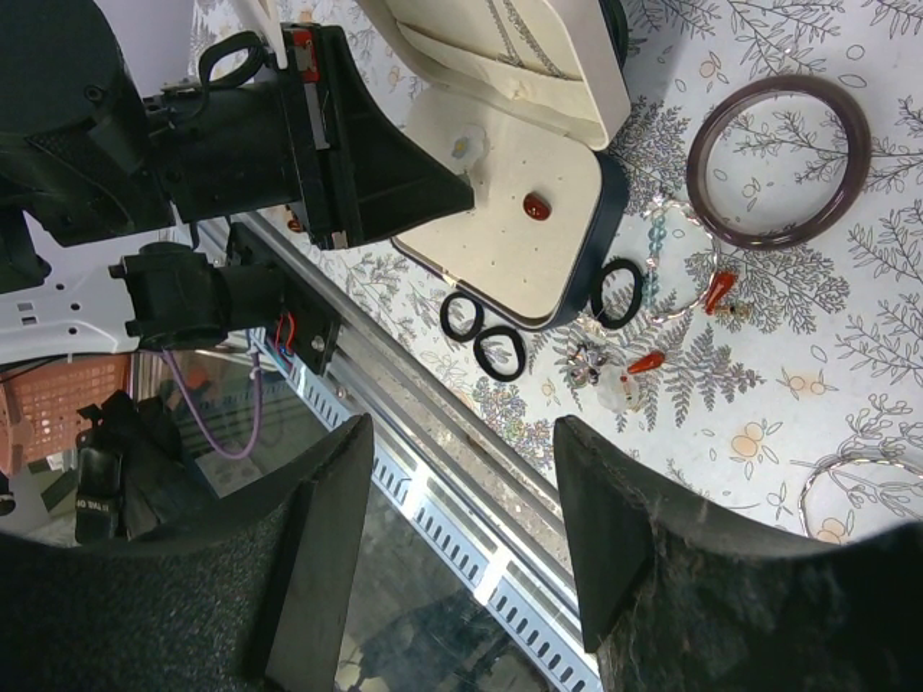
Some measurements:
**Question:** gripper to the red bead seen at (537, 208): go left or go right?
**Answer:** The answer is right.

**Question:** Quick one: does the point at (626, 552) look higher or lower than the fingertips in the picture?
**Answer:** In the picture, the point at (626, 552) appears lower than the fingertips.

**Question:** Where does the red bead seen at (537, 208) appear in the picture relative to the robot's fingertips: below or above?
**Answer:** In the picture, the red bead seen at (537, 208) is above the robot's fingertips.

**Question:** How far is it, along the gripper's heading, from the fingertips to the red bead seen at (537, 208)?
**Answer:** The red bead seen at (537, 208) is 0.181 m ahead.

